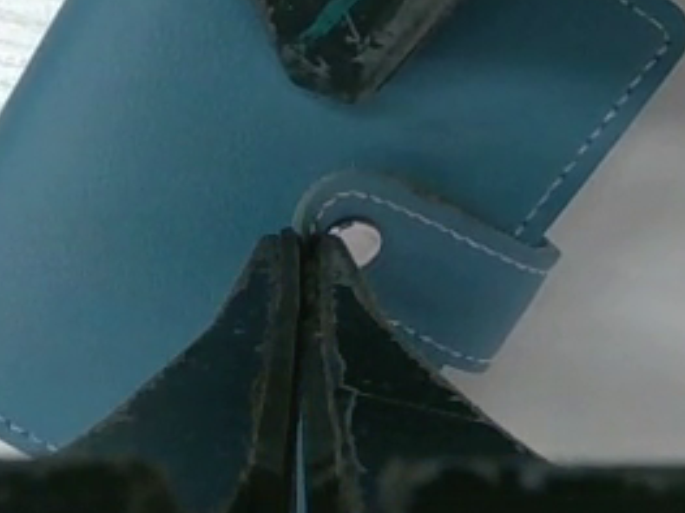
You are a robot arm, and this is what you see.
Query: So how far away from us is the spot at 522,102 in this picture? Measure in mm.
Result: Around 153 millimetres.
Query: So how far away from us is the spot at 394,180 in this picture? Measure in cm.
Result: Somewhere near 15.4 centimetres.
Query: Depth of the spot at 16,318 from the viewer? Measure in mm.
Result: 158 millimetres from the camera.
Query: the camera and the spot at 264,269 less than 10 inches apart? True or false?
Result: true
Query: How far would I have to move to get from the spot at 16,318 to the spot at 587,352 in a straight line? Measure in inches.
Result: 3.6 inches
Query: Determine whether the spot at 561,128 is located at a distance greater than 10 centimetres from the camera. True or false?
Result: true
